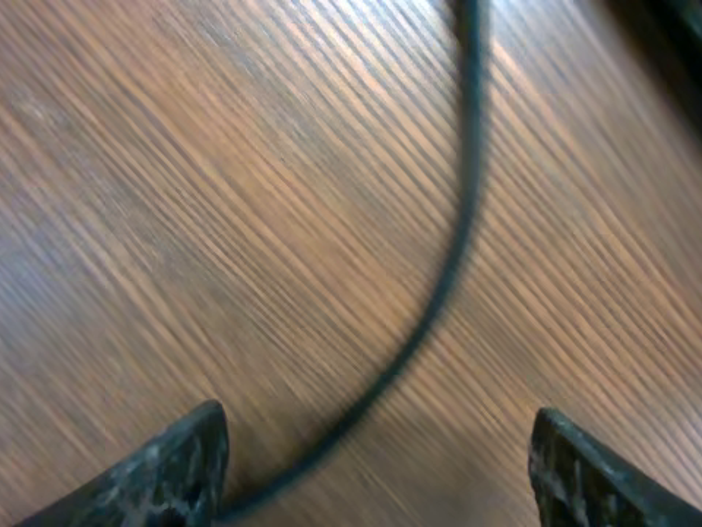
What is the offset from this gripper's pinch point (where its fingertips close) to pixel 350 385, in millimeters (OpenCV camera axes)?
(-6, -3, 26)

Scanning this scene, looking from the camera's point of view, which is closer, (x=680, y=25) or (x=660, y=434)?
(x=680, y=25)

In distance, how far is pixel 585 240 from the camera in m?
0.11

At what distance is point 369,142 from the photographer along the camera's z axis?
0.11 meters

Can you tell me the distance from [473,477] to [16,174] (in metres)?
0.14

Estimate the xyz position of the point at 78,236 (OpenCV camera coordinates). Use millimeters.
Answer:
(-66, -7, 119)

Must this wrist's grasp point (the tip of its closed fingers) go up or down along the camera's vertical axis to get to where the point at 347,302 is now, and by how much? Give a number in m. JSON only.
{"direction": "up", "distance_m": 0.025}

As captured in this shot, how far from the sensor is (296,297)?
0.12 m

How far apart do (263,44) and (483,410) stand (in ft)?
0.34

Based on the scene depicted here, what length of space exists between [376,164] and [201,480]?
0.07 meters

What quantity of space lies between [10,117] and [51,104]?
1.0cm

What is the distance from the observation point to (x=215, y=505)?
92mm

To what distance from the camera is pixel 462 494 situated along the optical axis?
0.12m

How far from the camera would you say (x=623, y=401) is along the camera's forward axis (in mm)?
117

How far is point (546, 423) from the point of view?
85 mm

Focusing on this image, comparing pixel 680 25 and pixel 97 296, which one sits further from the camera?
pixel 97 296

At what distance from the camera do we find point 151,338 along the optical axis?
12.2 cm

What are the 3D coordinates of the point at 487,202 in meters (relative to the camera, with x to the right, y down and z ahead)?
(0.033, -0.014, 0.111)

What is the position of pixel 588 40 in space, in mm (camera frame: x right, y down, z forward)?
(54, -50, 103)

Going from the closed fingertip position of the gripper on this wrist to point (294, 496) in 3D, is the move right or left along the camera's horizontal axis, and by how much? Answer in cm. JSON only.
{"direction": "left", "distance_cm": 2.1}

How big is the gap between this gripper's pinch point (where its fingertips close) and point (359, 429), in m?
0.03

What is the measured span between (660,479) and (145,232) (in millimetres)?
147

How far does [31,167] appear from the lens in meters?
0.12
